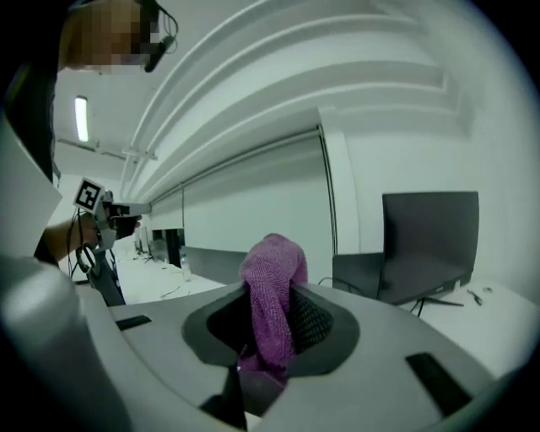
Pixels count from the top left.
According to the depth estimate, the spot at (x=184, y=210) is 148.6 cm from the camera.
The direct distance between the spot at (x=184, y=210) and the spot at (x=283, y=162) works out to 140.9 cm.
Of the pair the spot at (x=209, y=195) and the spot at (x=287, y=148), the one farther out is the spot at (x=209, y=195).
